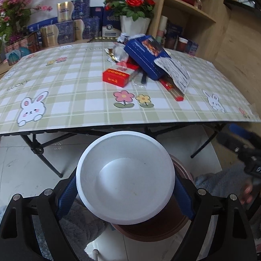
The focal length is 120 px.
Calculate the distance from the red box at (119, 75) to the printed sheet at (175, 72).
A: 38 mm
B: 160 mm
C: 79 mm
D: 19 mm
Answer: B
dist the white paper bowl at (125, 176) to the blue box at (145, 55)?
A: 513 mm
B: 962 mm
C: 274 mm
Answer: C
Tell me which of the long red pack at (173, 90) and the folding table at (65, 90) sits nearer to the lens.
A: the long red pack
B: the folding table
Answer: B
